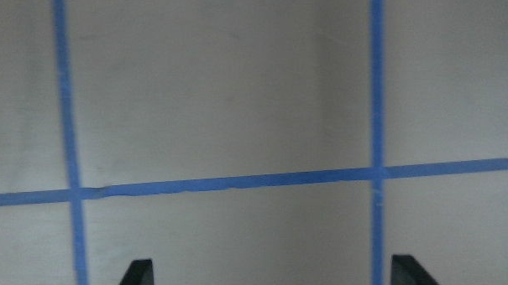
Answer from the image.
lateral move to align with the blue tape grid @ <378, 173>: 9.7 cm to the right
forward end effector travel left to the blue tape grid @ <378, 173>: 15.4 cm
